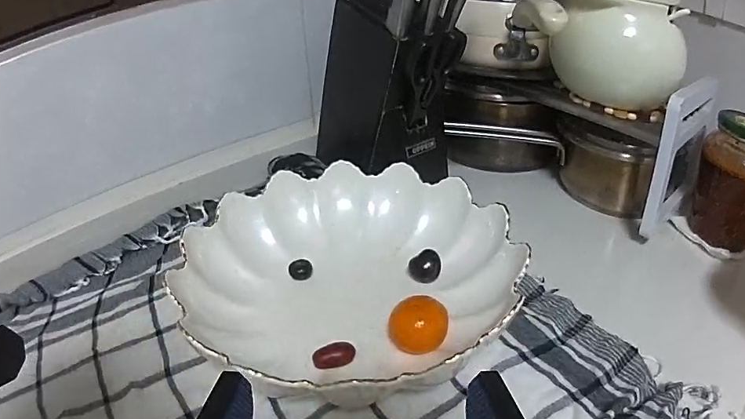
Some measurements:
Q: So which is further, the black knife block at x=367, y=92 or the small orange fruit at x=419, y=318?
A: the black knife block
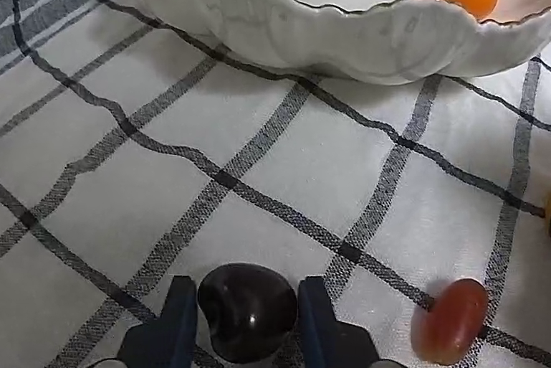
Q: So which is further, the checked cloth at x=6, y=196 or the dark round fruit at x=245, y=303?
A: the checked cloth
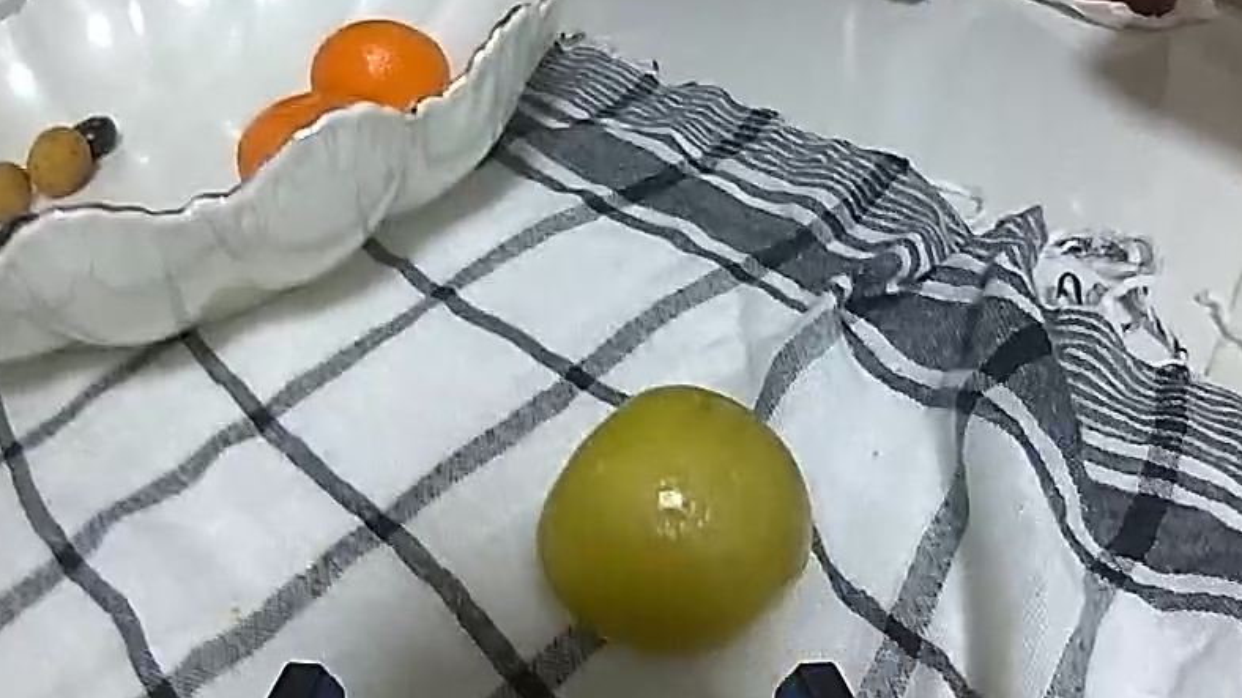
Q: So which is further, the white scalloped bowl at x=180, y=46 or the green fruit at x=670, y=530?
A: the white scalloped bowl
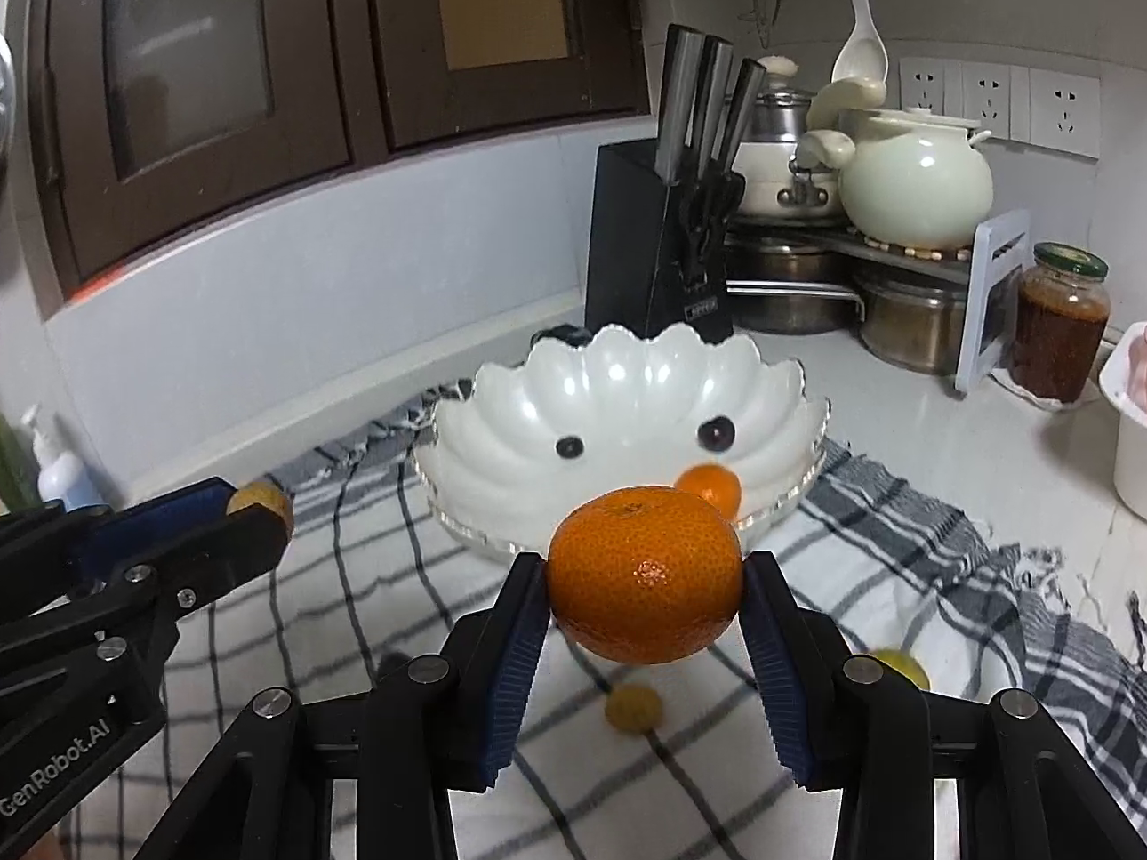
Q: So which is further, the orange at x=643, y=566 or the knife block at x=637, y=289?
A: the knife block
